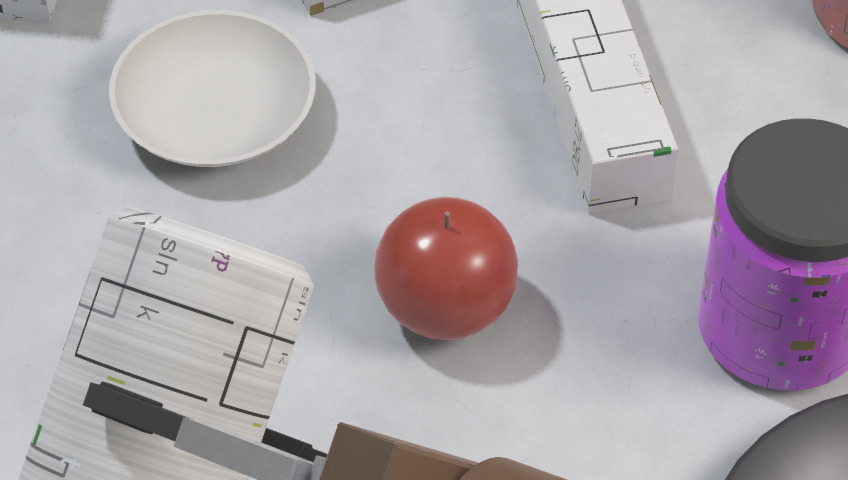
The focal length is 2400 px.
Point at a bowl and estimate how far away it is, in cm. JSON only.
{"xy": [212, 88], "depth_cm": 125.6}
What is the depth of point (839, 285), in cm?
107.5
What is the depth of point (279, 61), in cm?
125.7
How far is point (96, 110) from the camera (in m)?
1.251
